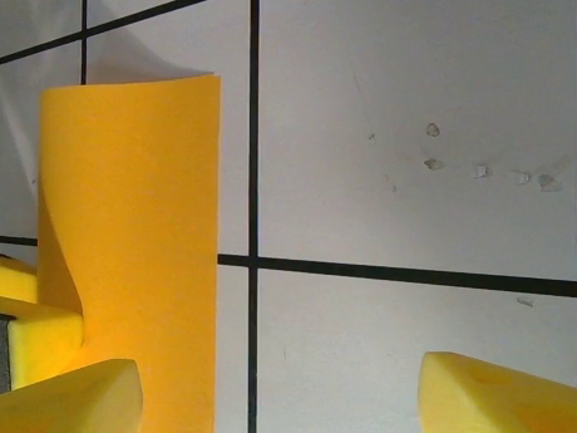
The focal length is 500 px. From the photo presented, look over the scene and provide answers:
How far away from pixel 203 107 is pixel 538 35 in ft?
0.370

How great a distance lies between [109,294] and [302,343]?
0.094 m

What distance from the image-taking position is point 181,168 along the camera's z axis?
0.631ft

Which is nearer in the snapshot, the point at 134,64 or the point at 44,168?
the point at 134,64

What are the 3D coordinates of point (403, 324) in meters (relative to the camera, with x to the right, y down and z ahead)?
(0.033, 0.031, 0.147)

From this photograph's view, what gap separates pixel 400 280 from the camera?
0.147m

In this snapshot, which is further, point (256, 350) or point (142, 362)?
point (142, 362)

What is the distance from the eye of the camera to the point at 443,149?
139 mm

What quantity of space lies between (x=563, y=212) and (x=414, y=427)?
7.2 cm

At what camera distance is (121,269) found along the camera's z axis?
20.8cm

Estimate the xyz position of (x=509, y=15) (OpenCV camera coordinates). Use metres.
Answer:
(0.058, -0.052, 0.130)

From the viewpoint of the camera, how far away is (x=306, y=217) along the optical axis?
0.535ft

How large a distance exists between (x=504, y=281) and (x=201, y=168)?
0.111 meters

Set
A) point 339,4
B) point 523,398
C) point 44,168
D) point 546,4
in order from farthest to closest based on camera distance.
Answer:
point 44,168
point 339,4
point 546,4
point 523,398

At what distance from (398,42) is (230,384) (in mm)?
130

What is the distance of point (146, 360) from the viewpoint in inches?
7.94

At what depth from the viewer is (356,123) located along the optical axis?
0.502ft

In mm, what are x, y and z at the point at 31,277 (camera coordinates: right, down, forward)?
(-123, 29, 231)

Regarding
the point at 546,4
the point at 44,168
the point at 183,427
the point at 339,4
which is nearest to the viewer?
the point at 546,4

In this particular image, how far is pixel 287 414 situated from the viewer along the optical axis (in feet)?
0.552

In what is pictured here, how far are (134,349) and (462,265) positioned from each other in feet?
0.448

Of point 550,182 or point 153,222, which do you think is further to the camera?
point 153,222

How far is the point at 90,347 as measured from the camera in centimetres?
21.6
